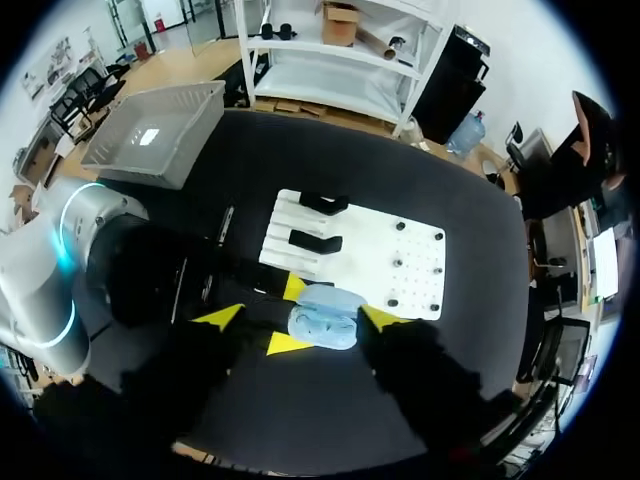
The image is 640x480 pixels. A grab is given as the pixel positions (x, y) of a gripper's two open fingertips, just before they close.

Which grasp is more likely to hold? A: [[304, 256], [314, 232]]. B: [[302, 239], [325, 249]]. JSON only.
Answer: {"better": "A", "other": "too_narrow"}

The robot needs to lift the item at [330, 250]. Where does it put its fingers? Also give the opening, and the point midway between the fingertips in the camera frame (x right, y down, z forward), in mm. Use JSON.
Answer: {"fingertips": [[310, 260], [316, 231]], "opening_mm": 42, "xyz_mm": [8, 17, 291]}

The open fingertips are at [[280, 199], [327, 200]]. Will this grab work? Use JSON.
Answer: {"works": false, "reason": "finger_hits_object"}

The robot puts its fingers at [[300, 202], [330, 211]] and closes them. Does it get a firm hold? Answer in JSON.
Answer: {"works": false, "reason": "too_narrow"}

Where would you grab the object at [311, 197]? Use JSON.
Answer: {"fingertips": [[319, 220], [323, 194]]}

